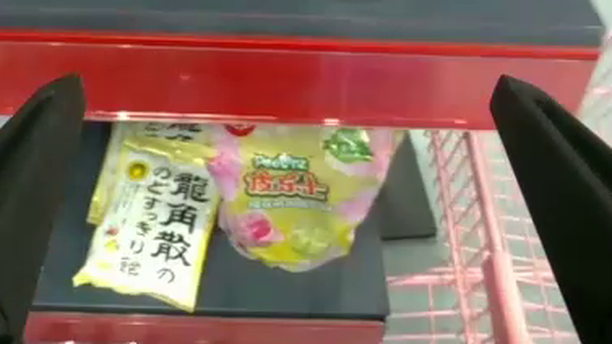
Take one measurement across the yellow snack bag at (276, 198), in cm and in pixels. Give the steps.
Physical span ~ 14.5 cm
Endpoints: (223, 198), (374, 198)
Span in pixels = 374 - 223 = 151 px
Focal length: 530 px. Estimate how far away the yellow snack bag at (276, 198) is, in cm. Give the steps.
Depth = focal length * physical span / span in pixels = 530 * 14.5 / 151 = 50.9 cm
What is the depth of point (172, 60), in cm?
22.6
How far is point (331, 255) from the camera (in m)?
0.585
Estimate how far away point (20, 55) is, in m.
0.225
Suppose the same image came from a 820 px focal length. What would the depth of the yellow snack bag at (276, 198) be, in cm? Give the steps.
Depth = focal length * physical span / span in pixels = 820 * 14.5 / 151 = 78.7 cm
